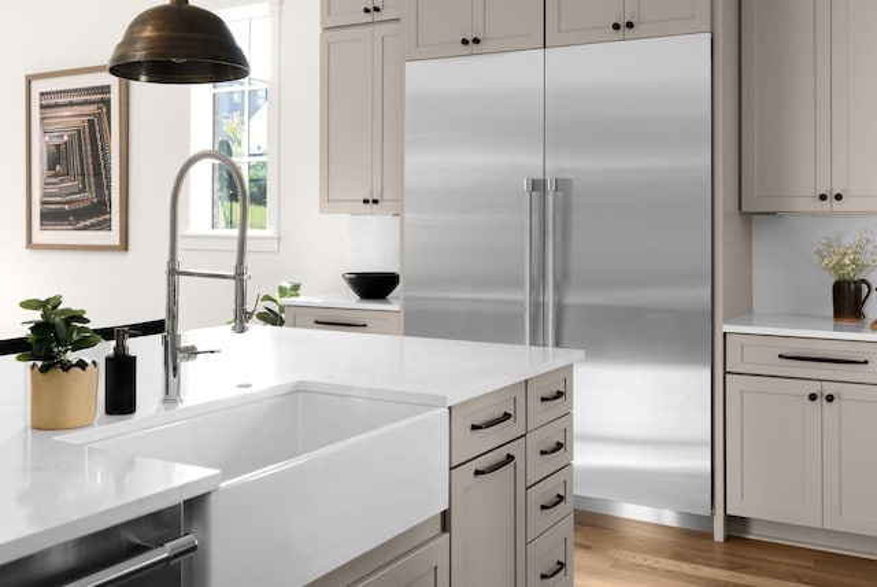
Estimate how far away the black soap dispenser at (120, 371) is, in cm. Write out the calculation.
Edge pixels: (120, 326), (120, 415)
Real size ≈ 17.5 cm
Apparent size = 415 − 326 = 89 px
Focal length ≈ 890 px
Distance from the camera = focal length × real size / apparent size = 890 × 17.5 / 89 = 175.0 cm
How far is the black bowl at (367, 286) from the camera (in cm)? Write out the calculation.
Edge pixels: (342, 276), (399, 276)
Real size ≈ 30.0 cm
Apparent size = 399 − 342 = 57 px
Distance from the camera = focal length × real size / apparent size = 890 × 30.0 / 57 = 468.4 cm
